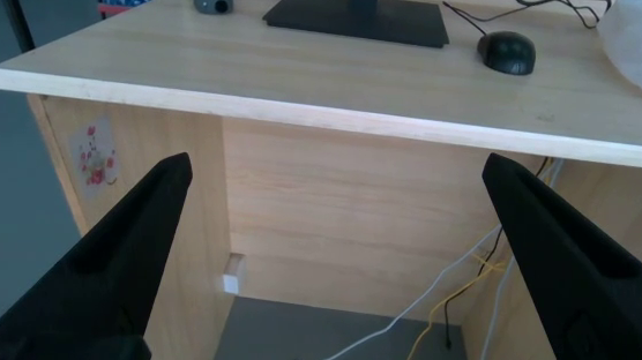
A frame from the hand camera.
<question>Is it the spot at pixel 373,230 or the spot at pixel 525,73 that's farther from the camera?</question>
<answer>spot at pixel 373,230</answer>
<question>Which of the spot at pixel 15,209 and the spot at pixel 292,309 is at the greater distance from the camera?</question>
<answer>spot at pixel 15,209</answer>
<question>how far is the spot at pixel 373,230 from the spot at pixel 482,241 in real life
Use cm. Digits only.</question>
<answer>26.8</answer>
<question>What's the straight distance from the spot at pixel 15,209 over to the spot at pixel 292,309 (cm)? Digits only.</question>
<answer>106.9</answer>
<question>If I'm looking through this camera, how far away is the spot at pixel 22,268 (cm)? Digits only.</question>
<answer>125.2</answer>
<question>Judge whether the spot at pixel 482,241 lies more than 200 centimetres away from the camera. Reply YES or NO.</question>
<answer>NO</answer>
<question>Next, the distance between the spot at pixel 22,268 and the spot at pixel 525,73. Use cm. Digits only.</question>
<answer>156.9</answer>
